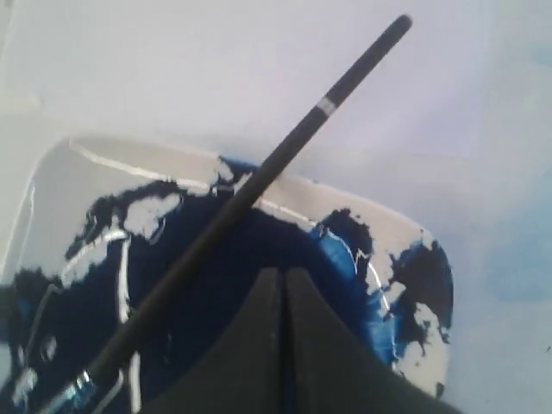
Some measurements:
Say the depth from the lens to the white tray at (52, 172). Approx. 26.0 cm
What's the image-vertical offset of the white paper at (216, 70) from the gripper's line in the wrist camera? Up 5.0 cm
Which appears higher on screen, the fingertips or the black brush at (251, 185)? The black brush at (251, 185)
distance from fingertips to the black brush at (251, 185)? Approx. 11.6 cm
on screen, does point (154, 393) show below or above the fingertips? Below
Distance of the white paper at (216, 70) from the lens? Approx. 26.2 cm
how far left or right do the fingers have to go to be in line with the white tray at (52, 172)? Left 13.5 cm
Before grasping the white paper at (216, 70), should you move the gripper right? Nope
